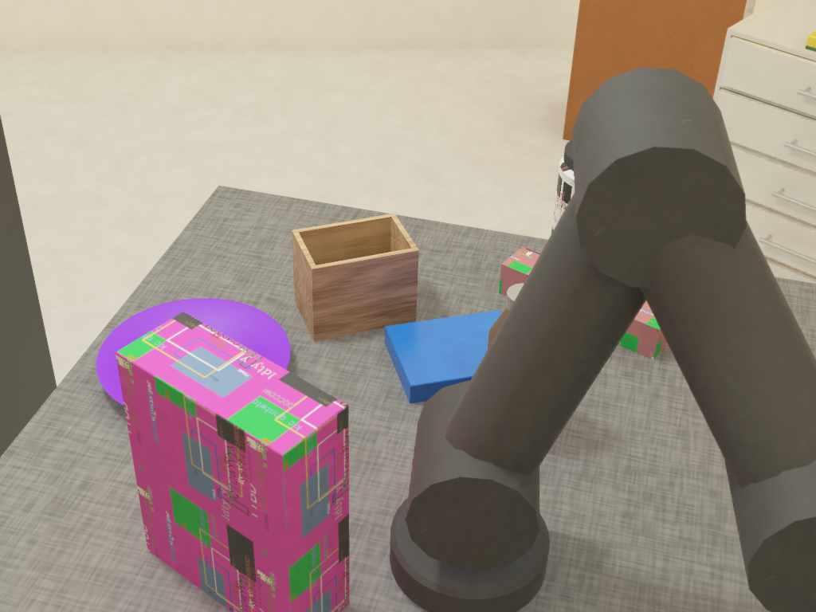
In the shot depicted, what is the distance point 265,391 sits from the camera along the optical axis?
0.747 meters

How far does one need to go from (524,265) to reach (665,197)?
0.547m

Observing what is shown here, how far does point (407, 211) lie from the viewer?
9.295 feet

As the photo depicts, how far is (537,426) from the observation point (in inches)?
29.94

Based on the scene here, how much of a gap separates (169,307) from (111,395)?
0.467 feet

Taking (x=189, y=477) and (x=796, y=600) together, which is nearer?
(x=796, y=600)

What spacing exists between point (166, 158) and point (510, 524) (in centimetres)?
240.0

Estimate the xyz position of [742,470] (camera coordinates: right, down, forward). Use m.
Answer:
(0.198, 0.097, 0.659)

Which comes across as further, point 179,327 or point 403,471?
point 403,471

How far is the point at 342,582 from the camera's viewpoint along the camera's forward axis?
2.744 feet

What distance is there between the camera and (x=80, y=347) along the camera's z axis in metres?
2.357

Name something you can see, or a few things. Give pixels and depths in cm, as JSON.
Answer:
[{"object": "bin", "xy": [355, 281], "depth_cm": 109.8}]

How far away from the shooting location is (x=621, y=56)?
117.44 inches

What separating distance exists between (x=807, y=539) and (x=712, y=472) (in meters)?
0.377

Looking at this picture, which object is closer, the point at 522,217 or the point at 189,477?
the point at 189,477

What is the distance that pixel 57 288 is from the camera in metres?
2.524

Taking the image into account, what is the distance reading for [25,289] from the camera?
153.8 cm

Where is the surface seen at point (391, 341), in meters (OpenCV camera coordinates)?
(-0.016, 0.035, 1.092)
